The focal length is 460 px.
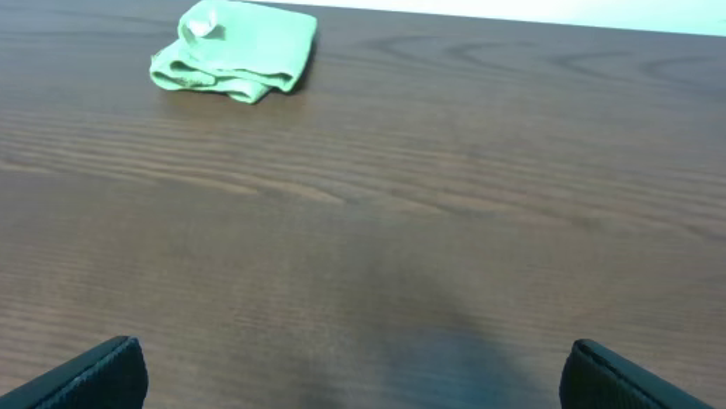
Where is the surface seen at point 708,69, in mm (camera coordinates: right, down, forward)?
(375, -147, 500)

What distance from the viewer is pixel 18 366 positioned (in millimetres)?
228

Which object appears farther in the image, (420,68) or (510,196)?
(420,68)

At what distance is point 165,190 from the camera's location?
0.326 meters

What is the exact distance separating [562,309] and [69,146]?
1.235ft

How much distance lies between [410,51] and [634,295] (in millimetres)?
331

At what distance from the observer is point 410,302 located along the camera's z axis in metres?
0.269

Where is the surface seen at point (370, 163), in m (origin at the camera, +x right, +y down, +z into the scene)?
(0.005, -0.032, 0.358)

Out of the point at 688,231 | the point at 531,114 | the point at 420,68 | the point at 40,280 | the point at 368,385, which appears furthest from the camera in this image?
the point at 420,68

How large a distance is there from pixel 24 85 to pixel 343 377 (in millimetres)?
411

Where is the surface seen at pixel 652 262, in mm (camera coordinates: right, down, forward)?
(188, 38, 300)

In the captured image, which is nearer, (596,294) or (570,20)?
(596,294)

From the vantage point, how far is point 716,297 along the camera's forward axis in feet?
0.928

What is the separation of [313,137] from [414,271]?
6.05 inches

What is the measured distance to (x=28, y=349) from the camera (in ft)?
0.770

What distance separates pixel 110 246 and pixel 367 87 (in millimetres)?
264

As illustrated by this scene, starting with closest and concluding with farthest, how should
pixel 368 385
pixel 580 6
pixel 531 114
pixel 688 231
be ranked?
pixel 368 385
pixel 688 231
pixel 531 114
pixel 580 6

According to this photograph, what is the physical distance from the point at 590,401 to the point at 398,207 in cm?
24.1

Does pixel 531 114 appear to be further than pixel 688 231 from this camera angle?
Yes

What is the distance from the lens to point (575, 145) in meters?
0.388

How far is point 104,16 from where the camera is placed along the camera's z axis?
52.9cm

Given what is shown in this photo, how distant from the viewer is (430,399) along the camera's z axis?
22.9 centimetres

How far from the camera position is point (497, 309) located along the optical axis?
10.57 inches
